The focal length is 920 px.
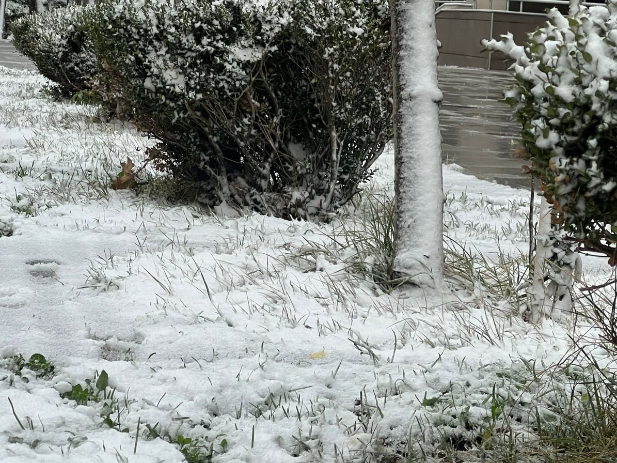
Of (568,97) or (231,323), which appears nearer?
(568,97)

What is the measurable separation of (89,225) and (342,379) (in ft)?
9.21

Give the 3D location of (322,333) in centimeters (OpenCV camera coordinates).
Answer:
(5, 40, 359)

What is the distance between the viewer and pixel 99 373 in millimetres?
3136

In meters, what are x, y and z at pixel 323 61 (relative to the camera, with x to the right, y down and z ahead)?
(0.08, -0.95, 5.10)

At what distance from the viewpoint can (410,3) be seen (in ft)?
13.3

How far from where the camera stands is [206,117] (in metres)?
5.38

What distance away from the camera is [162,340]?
3494mm

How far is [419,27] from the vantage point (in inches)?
160

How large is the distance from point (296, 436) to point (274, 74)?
9.75ft

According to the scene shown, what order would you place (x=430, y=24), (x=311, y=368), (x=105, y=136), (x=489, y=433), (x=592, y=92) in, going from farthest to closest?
(x=105, y=136) → (x=430, y=24) → (x=311, y=368) → (x=489, y=433) → (x=592, y=92)

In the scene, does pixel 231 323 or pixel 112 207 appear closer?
pixel 231 323

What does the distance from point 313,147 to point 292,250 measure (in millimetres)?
984

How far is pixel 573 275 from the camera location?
3.03m

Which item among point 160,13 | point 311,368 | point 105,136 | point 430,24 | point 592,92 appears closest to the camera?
point 592,92

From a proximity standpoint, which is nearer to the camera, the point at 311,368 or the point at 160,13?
the point at 311,368

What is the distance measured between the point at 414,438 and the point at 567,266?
1267 mm

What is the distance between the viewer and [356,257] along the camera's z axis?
4.52 metres

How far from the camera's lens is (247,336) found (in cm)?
355

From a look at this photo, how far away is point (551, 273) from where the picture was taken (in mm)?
3646

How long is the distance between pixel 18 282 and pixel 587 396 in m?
2.63

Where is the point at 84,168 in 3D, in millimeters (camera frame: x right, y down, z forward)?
(-1801, -508, 7311)

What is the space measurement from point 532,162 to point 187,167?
3513 millimetres
